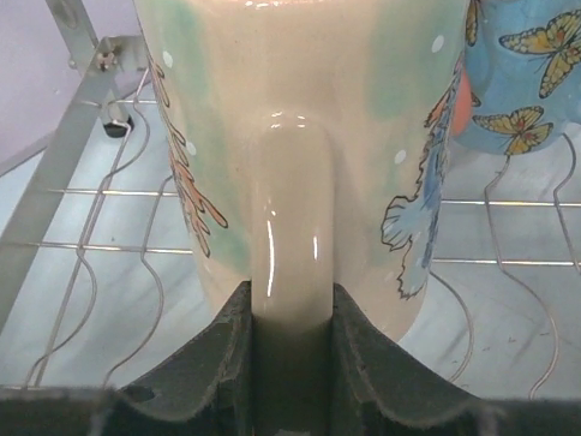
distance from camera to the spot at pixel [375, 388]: 8 cm
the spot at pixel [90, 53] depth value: 36 cm
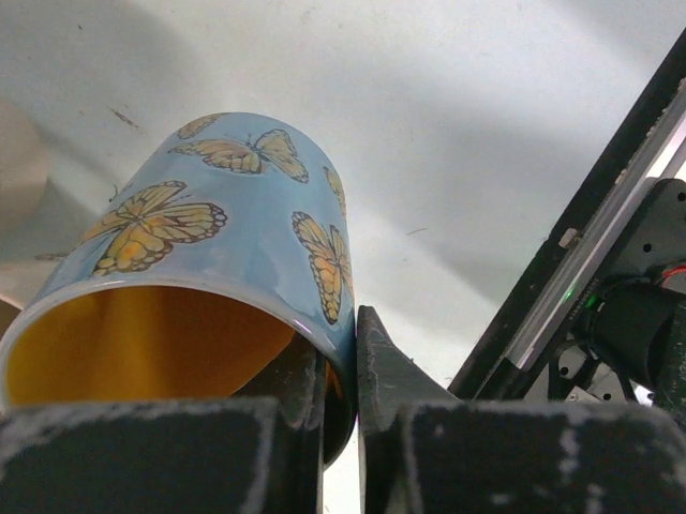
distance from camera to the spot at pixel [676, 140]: 30 cm
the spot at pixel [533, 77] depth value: 29 cm
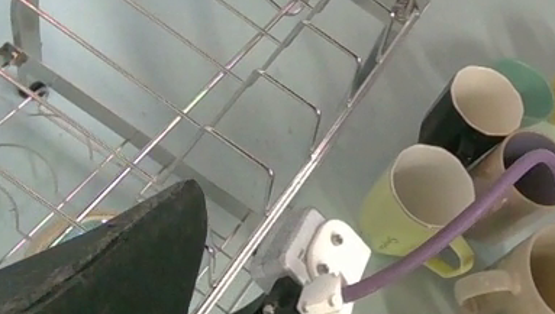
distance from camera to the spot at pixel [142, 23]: 68 cm
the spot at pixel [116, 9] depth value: 68 cm
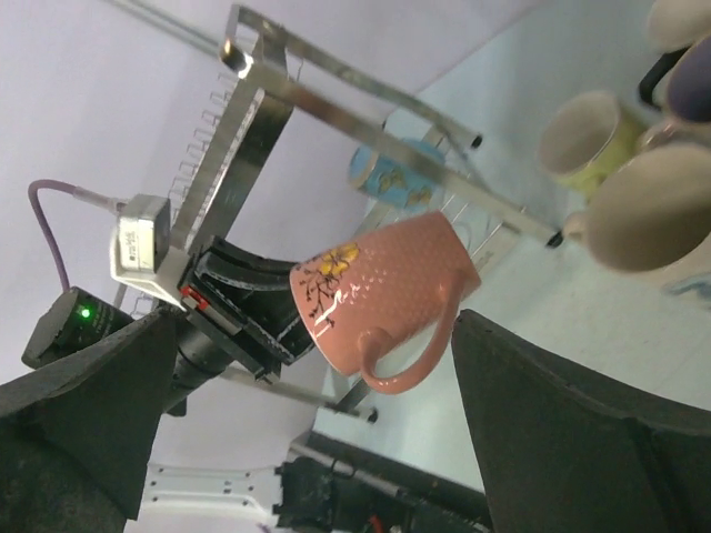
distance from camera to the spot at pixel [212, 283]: 31 cm
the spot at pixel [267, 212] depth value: 100 cm
